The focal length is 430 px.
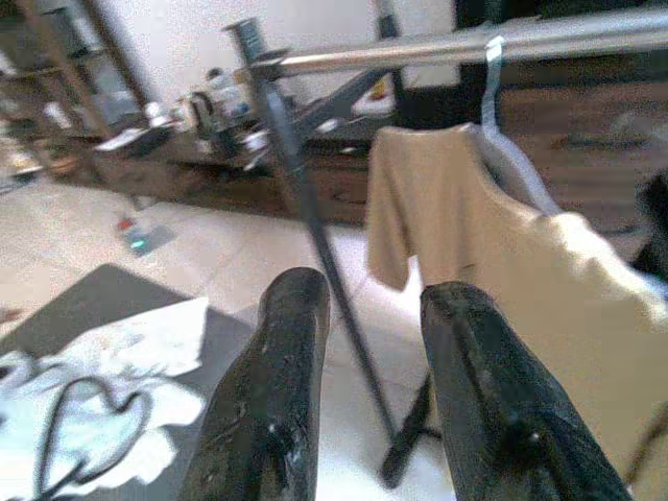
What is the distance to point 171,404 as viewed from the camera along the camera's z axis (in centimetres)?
62.4

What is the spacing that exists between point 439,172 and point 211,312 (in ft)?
1.823

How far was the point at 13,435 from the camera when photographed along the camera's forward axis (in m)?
0.497

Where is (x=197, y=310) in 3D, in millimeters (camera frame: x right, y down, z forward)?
(-264, 114, 791)

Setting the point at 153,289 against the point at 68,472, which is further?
the point at 153,289

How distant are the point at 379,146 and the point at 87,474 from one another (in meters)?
0.542

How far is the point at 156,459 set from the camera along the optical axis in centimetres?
58.9

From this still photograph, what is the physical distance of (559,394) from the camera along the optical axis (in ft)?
0.216

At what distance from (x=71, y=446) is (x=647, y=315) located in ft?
2.046

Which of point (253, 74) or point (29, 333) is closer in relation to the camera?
point (253, 74)

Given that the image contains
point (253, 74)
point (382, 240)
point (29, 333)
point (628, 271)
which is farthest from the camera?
point (29, 333)

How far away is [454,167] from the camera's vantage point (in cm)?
37.1

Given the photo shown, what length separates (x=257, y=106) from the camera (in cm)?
41.7

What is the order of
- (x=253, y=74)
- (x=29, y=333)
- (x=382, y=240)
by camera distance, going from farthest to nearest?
(x=29, y=333), (x=382, y=240), (x=253, y=74)

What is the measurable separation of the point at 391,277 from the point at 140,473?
0.439m

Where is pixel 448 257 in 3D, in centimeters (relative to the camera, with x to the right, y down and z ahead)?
(11.5, 0.8, 44.7)

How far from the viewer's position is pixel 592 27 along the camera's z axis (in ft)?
0.814

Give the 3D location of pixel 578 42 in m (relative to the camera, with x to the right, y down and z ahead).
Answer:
(0.147, -0.127, 0.257)

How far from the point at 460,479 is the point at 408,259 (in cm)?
50.9

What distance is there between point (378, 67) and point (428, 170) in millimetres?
117

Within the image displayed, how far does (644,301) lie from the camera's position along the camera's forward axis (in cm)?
25.9

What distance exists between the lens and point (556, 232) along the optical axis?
0.951 ft
